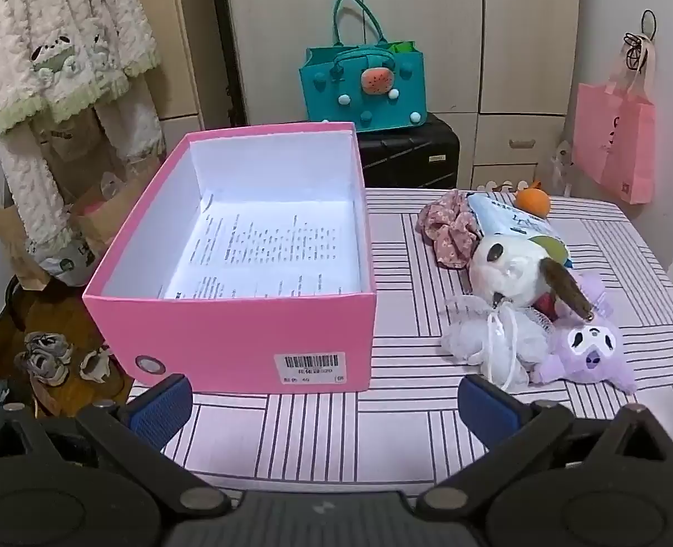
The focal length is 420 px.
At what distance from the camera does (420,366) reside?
1.112 ft

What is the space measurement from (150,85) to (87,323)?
2.747 feet

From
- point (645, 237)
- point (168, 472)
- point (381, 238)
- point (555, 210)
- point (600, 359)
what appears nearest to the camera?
point (168, 472)

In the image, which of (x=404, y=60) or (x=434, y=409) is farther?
(x=404, y=60)

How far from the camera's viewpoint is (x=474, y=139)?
1248 millimetres

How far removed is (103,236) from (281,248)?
0.82m

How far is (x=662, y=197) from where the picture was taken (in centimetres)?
78.4

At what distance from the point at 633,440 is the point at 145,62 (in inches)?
47.70

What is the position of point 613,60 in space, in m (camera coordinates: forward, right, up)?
(0.887, 0.810, 0.617)

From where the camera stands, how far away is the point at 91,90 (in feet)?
2.58

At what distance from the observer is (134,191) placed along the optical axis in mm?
1069

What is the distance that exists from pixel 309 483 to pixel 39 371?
4.019 feet

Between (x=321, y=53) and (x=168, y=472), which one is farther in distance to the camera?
(x=321, y=53)

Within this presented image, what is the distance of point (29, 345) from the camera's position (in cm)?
112.4

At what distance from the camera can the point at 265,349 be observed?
28.1 cm

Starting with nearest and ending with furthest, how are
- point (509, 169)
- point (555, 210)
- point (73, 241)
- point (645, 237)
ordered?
point (555, 210), point (645, 237), point (73, 241), point (509, 169)

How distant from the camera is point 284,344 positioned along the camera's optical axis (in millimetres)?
276

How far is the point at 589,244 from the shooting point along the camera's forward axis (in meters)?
0.46

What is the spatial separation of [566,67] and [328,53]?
78.4cm

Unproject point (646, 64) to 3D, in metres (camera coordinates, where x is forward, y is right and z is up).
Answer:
(0.719, 0.781, 0.523)

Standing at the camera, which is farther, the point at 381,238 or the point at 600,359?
the point at 381,238

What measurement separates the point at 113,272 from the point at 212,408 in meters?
0.14

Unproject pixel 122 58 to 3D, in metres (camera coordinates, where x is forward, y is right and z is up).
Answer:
(0.899, -0.567, 0.583)
